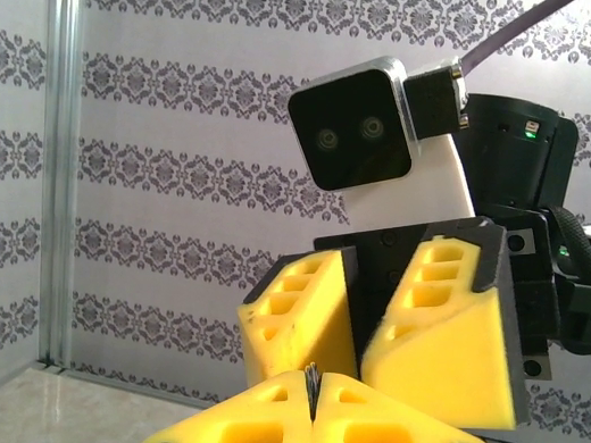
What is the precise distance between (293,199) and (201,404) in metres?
0.36

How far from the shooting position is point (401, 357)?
9.7 centimetres

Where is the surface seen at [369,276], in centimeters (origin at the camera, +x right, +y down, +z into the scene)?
(3.0, 2.2, 17.7)

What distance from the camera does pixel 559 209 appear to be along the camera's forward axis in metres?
0.23

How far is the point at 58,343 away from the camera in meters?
0.79

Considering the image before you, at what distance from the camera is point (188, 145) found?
71.3cm

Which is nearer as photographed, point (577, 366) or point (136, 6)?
point (577, 366)

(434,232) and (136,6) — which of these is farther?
(136,6)

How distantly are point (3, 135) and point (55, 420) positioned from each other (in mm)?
406

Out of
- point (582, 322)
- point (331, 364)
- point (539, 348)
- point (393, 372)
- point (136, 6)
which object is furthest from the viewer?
point (136, 6)

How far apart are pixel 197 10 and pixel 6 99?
0.984ft

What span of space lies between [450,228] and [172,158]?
0.63 metres

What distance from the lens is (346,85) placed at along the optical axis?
0.541ft

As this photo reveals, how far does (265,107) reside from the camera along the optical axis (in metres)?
0.68

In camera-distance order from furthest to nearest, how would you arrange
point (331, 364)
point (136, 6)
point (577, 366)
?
point (136, 6), point (577, 366), point (331, 364)

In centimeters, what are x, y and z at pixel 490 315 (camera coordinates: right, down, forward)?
(4.5, 2.2, 10.2)

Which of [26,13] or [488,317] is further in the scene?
[26,13]

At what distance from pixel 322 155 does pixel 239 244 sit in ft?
1.82

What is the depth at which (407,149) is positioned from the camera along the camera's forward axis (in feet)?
0.55

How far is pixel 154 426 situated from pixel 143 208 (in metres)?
0.34

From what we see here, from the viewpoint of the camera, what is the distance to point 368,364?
9.7 cm

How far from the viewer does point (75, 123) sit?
738 millimetres

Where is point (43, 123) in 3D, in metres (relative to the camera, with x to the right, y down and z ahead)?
(-0.397, -0.155, 0.717)
